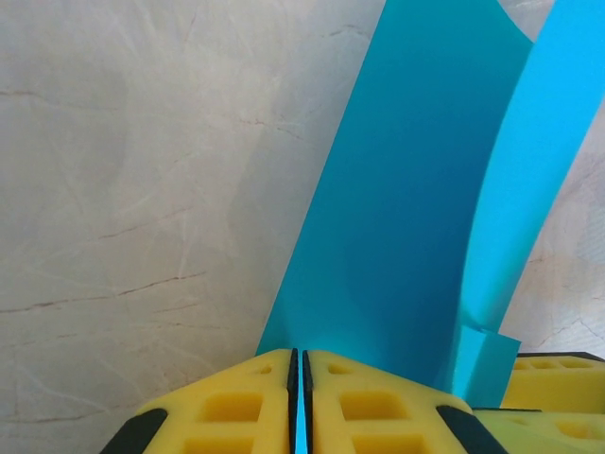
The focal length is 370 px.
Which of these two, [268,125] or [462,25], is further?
[462,25]

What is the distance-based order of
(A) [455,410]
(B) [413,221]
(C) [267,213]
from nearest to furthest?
(A) [455,410] < (C) [267,213] < (B) [413,221]

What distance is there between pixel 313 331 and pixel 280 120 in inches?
2.07

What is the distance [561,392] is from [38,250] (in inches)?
6.67

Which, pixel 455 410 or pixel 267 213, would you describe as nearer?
pixel 455 410

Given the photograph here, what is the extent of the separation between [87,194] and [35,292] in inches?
0.74

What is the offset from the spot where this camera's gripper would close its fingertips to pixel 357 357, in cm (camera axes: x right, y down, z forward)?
(1.6, 0.1, 1.2)

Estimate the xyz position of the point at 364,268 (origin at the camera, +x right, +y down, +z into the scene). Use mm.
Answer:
(18, 11, 100)

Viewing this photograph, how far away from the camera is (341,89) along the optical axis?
8.9 cm

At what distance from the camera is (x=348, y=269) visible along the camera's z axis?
3.84 inches

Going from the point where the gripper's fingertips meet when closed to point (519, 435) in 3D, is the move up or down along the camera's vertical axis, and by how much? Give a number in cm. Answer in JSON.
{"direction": "down", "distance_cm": 2.2}

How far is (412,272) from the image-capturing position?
0.365 feet

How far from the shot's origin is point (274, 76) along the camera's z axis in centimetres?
7.8

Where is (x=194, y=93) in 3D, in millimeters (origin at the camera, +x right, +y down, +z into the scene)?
(-20, -26, 70)

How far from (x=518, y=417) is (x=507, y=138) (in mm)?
87

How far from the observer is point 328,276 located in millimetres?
95

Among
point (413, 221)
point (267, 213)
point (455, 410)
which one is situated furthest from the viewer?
point (413, 221)

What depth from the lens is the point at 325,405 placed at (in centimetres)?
6.2

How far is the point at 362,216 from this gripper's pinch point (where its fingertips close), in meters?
0.042

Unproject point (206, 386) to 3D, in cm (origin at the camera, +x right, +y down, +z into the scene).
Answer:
(-1.7, 3.0, 7.0)

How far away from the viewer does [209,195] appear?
0.076 m

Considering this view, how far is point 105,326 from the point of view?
0.070 m

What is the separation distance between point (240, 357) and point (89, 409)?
0.032m

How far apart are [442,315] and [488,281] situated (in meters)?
0.031

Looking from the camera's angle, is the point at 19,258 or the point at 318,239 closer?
the point at 19,258

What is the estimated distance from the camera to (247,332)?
0.088 meters

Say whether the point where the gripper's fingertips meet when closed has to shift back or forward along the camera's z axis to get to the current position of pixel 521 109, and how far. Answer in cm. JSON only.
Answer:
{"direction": "forward", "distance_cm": 3.0}
